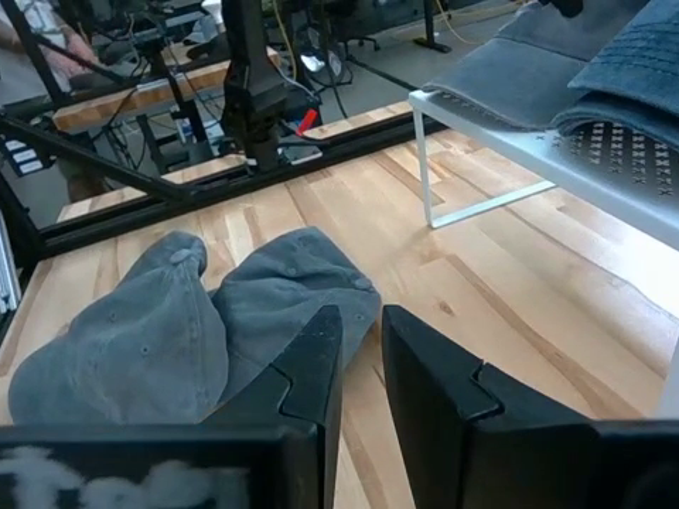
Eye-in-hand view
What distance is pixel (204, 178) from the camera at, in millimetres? Estimated at 729 millimetres.
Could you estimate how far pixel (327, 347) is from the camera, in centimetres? Pixel (327, 347) sits about 8.2 centimetres away.
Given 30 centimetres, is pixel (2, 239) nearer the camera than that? no
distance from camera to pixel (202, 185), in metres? Pixel (202, 185) sits about 0.702 metres away.
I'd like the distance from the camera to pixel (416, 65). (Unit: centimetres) It's roughly 351.7 centimetres from the lens.
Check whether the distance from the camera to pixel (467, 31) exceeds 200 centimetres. yes
